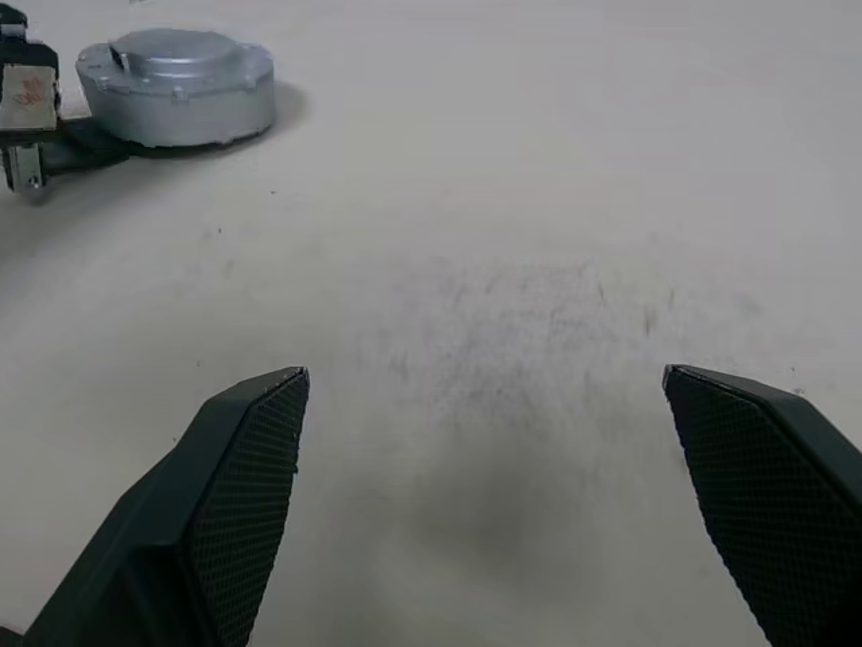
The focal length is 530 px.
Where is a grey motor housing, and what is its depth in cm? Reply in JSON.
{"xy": [159, 86], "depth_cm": 24.3}
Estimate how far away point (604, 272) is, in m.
0.202
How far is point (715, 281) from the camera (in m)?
0.197
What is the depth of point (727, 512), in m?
0.082
